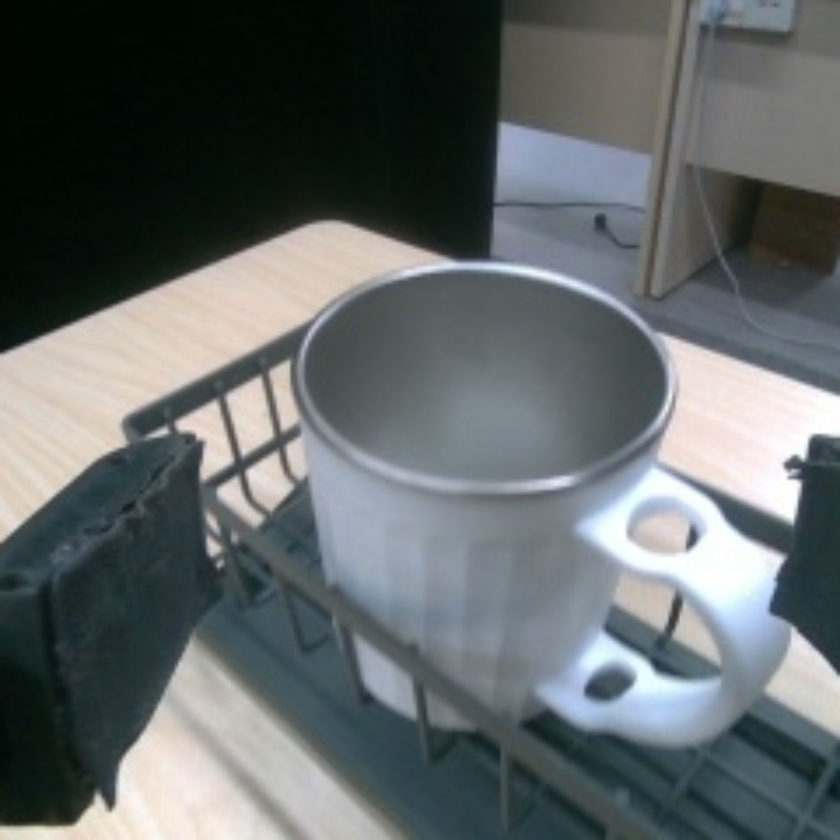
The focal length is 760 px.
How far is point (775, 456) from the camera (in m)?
0.375
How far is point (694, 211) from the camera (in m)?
1.773
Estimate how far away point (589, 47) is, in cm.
163.8
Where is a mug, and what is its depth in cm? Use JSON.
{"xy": [484, 376], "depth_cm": 21.8}
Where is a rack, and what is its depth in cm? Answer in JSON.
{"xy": [470, 778], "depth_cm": 23.0}
